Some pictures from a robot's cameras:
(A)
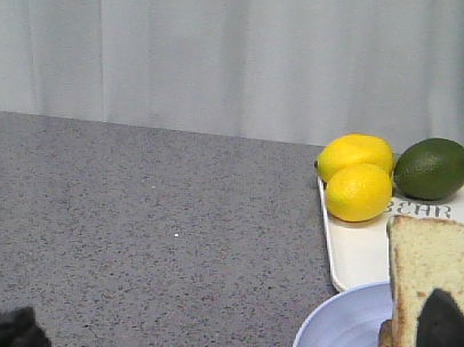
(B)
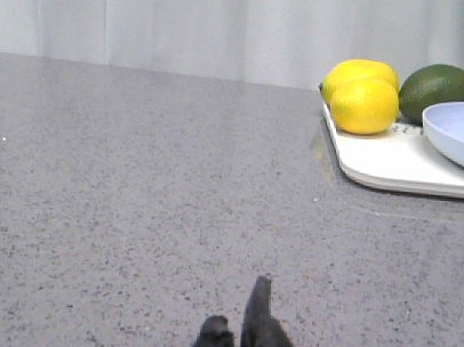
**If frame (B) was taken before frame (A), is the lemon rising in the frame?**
No.

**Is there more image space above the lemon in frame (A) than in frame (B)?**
Yes.

